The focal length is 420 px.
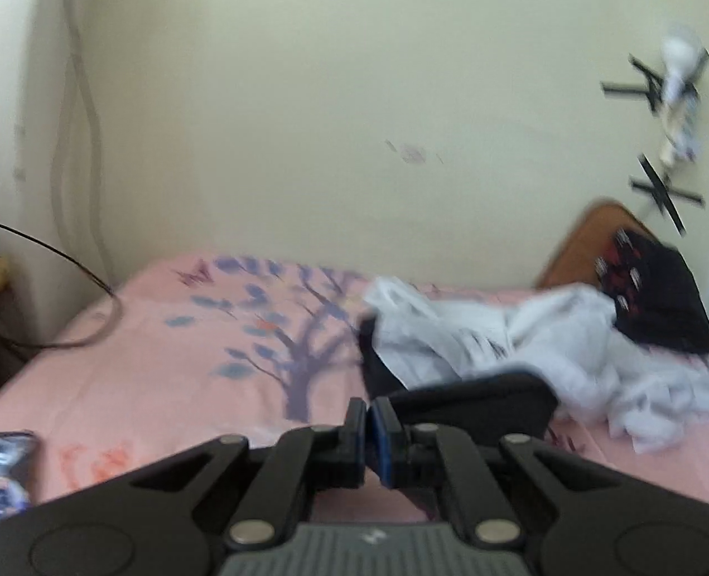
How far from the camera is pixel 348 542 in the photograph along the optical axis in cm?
5.5

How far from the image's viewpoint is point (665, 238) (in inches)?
26.52

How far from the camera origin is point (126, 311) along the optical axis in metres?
0.487

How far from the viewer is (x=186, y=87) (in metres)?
0.558

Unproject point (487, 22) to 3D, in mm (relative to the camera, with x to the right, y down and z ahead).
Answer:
(199, -417, 526)

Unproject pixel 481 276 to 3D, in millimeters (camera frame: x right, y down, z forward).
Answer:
(216, -21, 687)

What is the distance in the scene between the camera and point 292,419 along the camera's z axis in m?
0.346

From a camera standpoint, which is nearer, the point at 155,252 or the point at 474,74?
the point at 474,74

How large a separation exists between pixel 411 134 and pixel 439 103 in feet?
0.213

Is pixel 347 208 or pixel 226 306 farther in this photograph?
pixel 347 208

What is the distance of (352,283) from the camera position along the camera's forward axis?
0.656m

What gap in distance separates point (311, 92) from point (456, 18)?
25.2 centimetres

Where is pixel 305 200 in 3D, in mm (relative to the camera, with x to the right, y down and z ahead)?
(-75, -135, 630)

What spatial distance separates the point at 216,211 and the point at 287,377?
0.342 metres

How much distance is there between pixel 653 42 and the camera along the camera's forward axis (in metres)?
0.514

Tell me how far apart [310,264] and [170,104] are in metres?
0.350

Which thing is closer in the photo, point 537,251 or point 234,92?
point 234,92

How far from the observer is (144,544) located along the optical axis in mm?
50

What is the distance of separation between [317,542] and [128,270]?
2.342 feet

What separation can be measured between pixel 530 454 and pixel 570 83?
0.689 metres

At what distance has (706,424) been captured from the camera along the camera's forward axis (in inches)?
14.18
